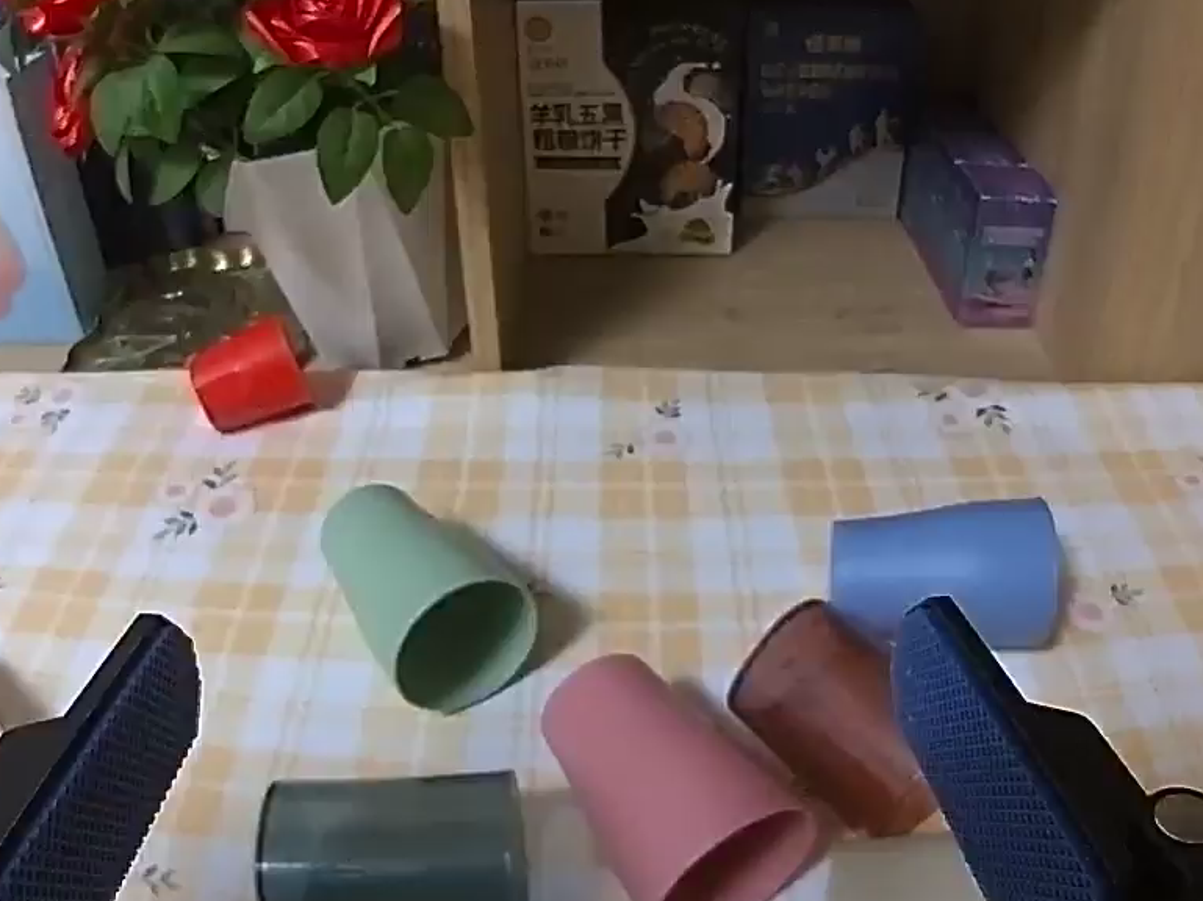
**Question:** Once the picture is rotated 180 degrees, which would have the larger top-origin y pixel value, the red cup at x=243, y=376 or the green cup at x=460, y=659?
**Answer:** the red cup

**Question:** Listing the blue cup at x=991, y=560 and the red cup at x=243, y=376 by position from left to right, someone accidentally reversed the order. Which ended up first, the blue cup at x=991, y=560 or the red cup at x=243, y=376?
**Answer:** the blue cup

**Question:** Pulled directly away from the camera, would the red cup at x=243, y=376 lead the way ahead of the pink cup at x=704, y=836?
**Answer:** yes

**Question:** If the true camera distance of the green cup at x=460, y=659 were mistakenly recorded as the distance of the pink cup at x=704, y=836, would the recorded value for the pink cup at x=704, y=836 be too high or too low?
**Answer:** too high

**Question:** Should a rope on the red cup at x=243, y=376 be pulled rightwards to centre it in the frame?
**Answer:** yes

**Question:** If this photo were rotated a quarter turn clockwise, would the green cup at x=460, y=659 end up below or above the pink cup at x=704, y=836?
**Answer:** above

